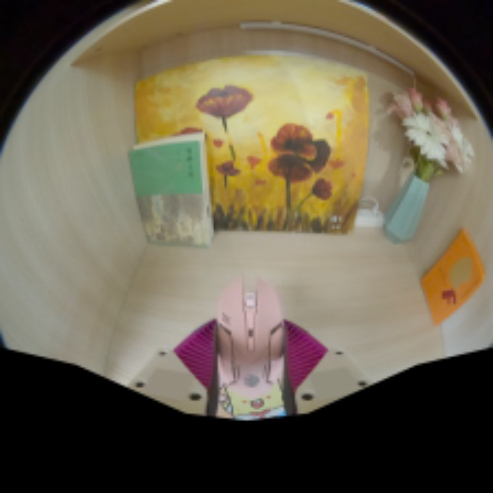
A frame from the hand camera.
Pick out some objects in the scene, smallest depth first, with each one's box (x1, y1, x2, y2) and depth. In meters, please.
1. yellow flower painting: [134, 55, 370, 233]; 0.319 m
2. green book: [130, 132, 213, 246]; 0.349 m
3. white power adapter: [354, 196, 383, 227]; 0.444 m

